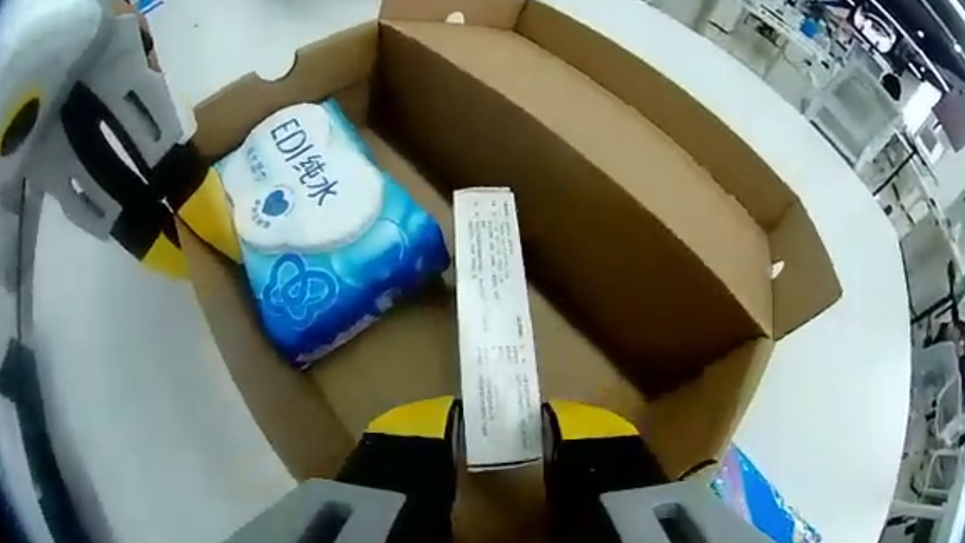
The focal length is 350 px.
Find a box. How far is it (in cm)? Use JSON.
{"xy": [658, 226], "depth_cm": 13.2}
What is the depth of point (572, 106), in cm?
18.7
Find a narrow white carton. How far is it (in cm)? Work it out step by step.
Pixel: (499, 360)
Edges: (459, 330), (531, 325)
Size in the image = sqrt((531 - 459)^2 + (330 - 325)^2) = 72 px
Actual size ≈ 2.8 cm
Distance from the camera = focal length * actual size / size in the image = 350 * 2.8 / 72 = 13.6 cm
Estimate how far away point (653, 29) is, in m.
0.517
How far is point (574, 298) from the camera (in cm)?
19.3
